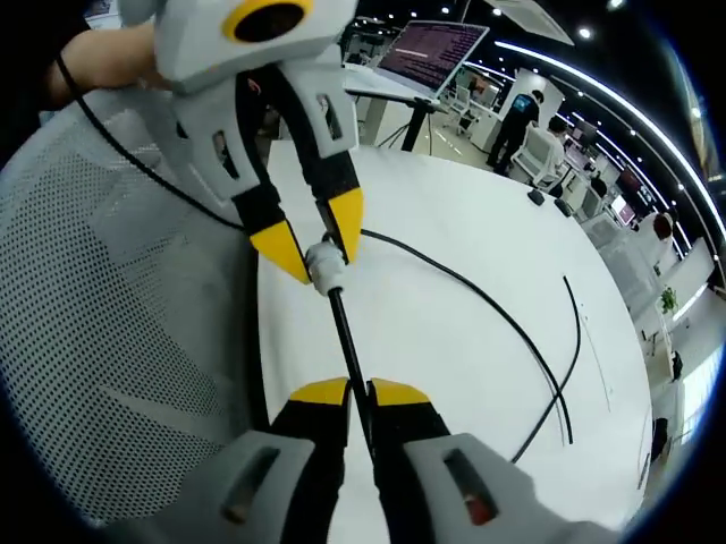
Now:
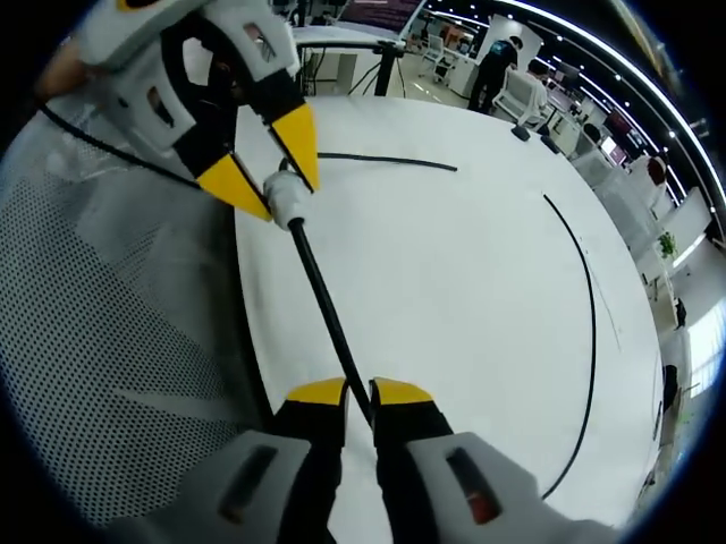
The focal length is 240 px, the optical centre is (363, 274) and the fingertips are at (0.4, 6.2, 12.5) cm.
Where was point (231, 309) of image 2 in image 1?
[242, 337]
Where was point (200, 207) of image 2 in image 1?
[216, 226]
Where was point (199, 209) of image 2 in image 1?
[214, 227]
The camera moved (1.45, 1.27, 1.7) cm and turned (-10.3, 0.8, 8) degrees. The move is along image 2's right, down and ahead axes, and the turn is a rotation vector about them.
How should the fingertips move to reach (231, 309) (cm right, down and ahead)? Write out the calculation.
In image 1: (242, 337)
Lens distortion: too large to triangulate
Depth by eye ≈ 19.4 cm
Right of the camera ≈ -12.0 cm
Down from the camera ≈ 3.2 cm
Offset = (right, down, depth) - fingertips = (-12.0, 3.2, 19.4) - (0.4, 6.2, 12.5) = (-12.4, -3.0, 6.9) cm
Would the fingertips close on that exact spot? no
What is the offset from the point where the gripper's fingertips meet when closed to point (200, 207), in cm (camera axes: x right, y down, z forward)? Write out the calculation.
In image 1: (216, 226)
Lens distortion: too large to triangulate
Depth by eye ≈ 21.4 cm
Right of the camera ≈ -18.1 cm
Down from the camera ≈ -7.4 cm
Offset = (right, down, depth) - fingertips = (-18.1, -7.4, 21.4) - (0.4, 6.2, 12.5) = (-18.5, -13.6, 8.9) cm
Would the fingertips close on that exact spot? no
